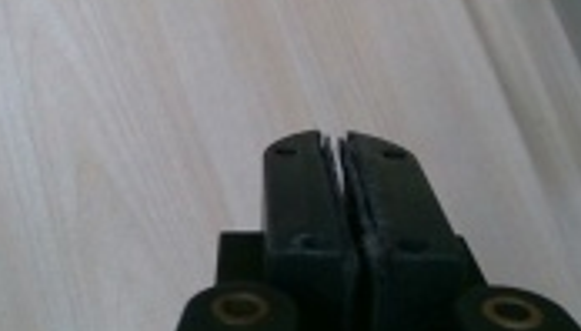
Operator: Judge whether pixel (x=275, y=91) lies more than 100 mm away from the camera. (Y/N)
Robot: Y
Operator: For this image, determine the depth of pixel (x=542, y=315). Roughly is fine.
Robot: Approximately 70 mm
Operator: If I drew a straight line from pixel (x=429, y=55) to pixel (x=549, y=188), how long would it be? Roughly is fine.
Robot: Approximately 52 mm
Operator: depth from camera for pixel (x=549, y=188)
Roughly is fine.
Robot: Approximately 212 mm
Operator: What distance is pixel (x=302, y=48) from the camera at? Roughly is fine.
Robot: Approximately 217 mm
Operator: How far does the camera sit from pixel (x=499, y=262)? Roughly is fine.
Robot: Approximately 212 mm
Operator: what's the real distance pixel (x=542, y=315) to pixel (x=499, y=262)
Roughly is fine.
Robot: Approximately 147 mm
